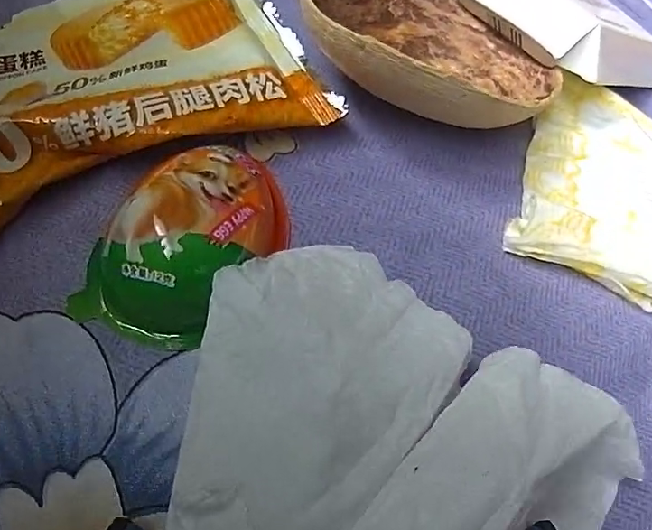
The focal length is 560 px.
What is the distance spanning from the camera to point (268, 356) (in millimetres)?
118

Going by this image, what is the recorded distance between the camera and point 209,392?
11.5cm

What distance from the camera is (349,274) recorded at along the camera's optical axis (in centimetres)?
13.3

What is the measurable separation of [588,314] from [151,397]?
12.9 centimetres

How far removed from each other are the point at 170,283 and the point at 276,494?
5.6cm

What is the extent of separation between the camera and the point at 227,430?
11.1cm

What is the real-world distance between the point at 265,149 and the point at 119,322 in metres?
0.08

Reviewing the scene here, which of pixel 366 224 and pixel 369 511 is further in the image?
pixel 366 224

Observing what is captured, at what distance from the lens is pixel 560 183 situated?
0.19 meters

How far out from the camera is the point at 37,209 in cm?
15.8

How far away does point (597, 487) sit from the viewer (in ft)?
0.36

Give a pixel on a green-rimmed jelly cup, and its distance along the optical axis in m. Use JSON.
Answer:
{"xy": [182, 242], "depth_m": 0.129}

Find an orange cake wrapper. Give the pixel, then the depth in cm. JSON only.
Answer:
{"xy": [110, 88], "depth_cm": 16.0}

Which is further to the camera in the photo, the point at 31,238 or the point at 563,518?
the point at 31,238

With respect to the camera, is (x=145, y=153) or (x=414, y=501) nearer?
(x=414, y=501)

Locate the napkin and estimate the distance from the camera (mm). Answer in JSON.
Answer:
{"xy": [643, 224], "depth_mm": 183}

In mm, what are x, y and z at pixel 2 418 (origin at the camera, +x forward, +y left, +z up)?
(120, 83, -35)

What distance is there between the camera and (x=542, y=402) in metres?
0.11

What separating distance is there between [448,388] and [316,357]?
2.9 centimetres

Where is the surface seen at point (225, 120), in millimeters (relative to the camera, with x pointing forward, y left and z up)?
(163, 30, 45)

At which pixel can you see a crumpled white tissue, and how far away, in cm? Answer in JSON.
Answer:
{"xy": [345, 477], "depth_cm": 10.3}
